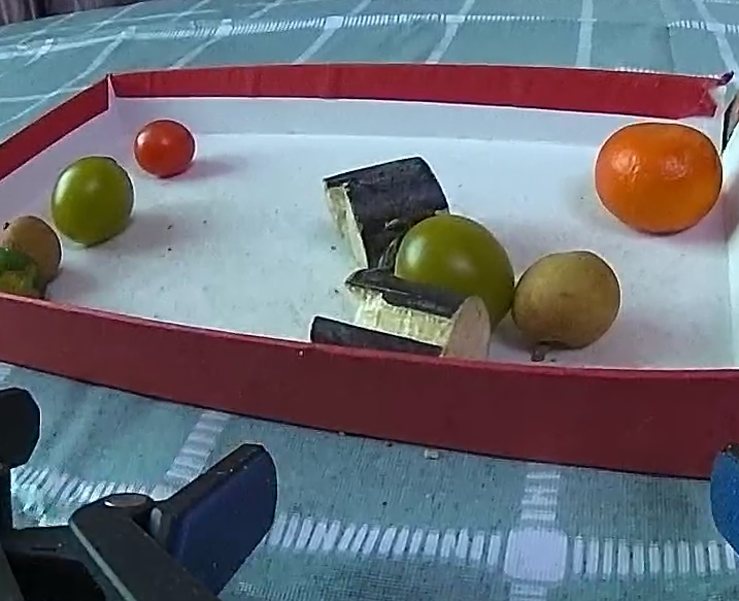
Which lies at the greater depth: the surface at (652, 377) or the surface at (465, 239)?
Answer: surface at (465, 239)
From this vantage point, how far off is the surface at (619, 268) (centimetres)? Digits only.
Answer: 24.5
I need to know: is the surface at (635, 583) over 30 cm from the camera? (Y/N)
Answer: N
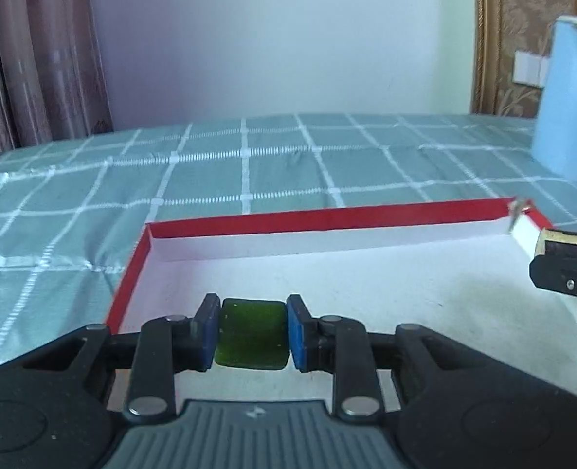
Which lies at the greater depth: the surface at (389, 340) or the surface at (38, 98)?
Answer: surface at (38, 98)
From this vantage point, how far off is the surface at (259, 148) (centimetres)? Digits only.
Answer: 46.1
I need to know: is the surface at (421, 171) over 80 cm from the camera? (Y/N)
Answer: N
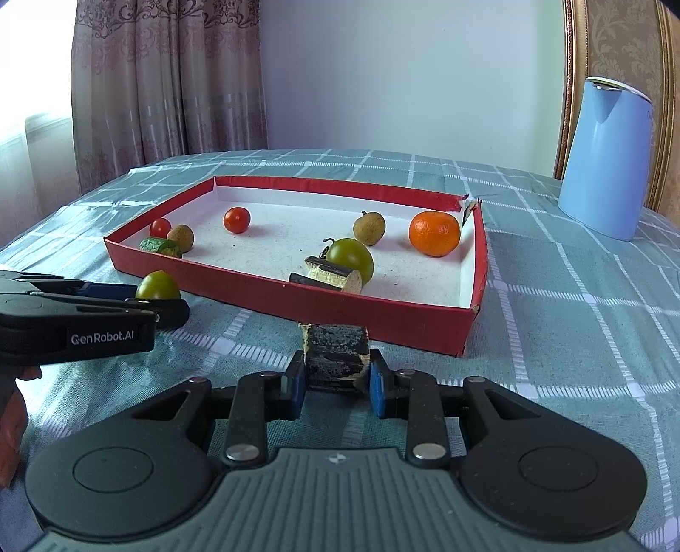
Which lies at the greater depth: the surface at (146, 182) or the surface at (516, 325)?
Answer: surface at (146, 182)
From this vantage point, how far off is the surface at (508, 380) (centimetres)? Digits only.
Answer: 15.6
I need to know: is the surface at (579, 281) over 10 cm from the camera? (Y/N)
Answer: Y
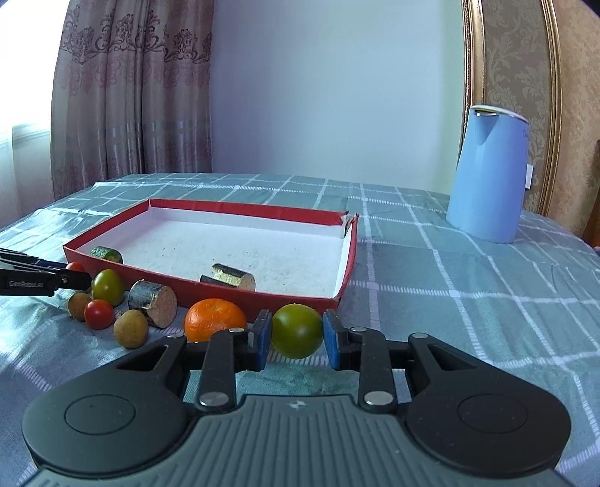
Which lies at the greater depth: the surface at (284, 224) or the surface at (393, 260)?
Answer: surface at (284, 224)
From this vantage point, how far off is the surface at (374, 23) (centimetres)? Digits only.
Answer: 85.1
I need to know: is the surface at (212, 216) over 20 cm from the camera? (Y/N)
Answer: Y
